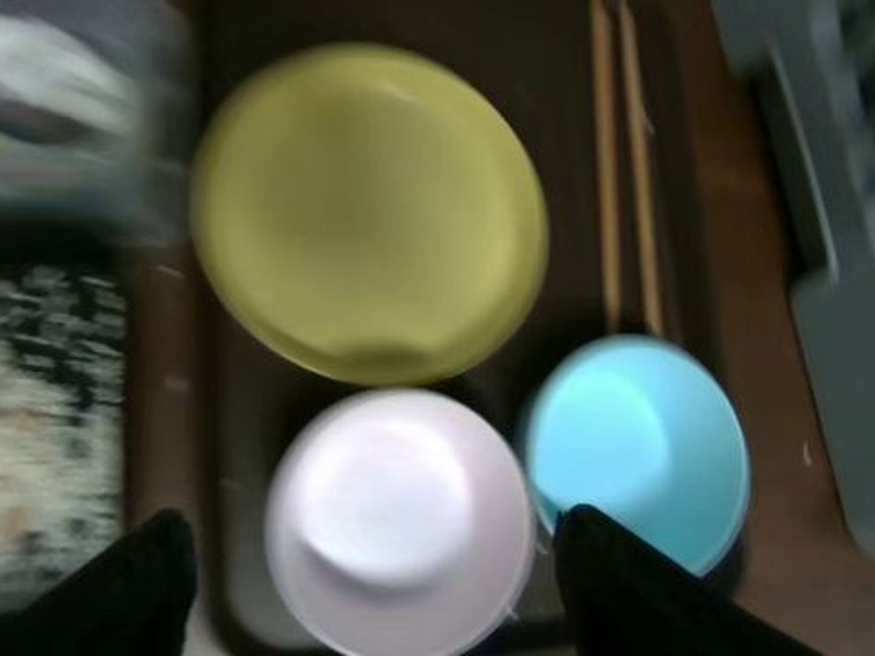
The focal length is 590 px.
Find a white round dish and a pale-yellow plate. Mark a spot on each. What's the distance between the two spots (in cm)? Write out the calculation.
White round dish: at (400, 522), depth ≈ 30.7 cm
Pale-yellow plate: at (369, 206), depth ≈ 33.0 cm
Difference in the image plane ≈ 16.9 cm
Depth difference = 33.0 - 30.7 = 2.3 cm
Total distance = √(difference in the image plane² + depth difference²) = √(16.9² + 2.3²) = 17.1 cm
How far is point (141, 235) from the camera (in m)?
0.30
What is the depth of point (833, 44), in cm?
33.3
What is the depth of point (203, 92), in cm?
32.3
